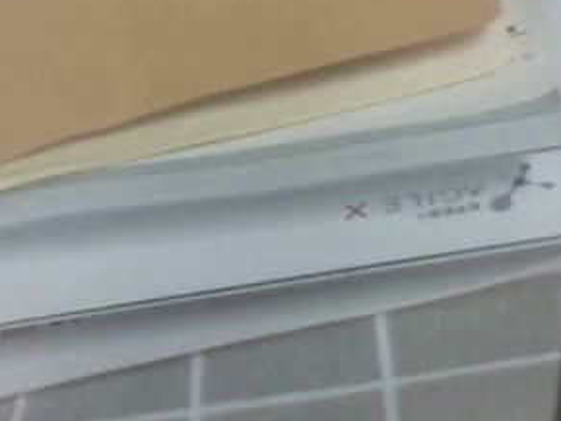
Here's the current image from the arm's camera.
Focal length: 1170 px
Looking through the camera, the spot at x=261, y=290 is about 277 mm away.
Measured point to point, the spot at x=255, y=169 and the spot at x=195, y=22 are 43 mm apart.
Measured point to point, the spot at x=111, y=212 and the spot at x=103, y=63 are 38 mm apart.
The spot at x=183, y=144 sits 260 mm from the camera.
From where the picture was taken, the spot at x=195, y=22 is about 280 mm away.
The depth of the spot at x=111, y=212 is 290 mm.
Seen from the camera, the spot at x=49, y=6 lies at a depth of 305 mm.
